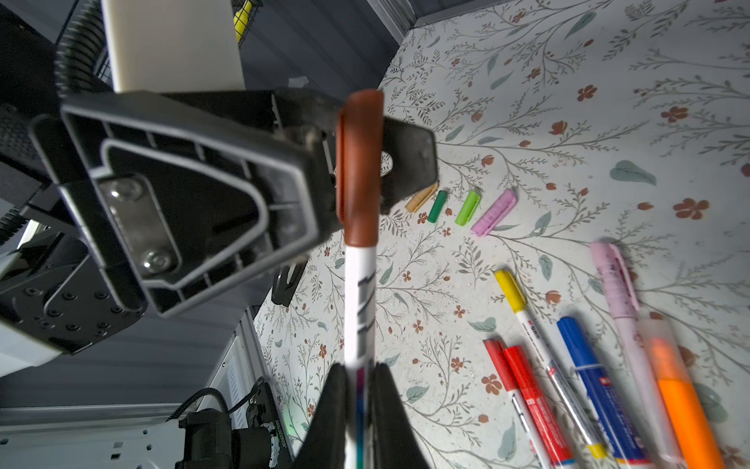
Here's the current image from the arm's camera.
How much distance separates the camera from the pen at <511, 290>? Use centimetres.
About 25.1cm.

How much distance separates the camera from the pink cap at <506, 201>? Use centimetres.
About 28.5cm.

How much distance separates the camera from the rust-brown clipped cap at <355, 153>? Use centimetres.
About 7.3cm.

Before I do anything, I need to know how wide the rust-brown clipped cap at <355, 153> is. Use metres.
About 0.013m.

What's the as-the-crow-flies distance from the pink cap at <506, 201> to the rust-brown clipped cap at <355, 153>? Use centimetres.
About 26.5cm.

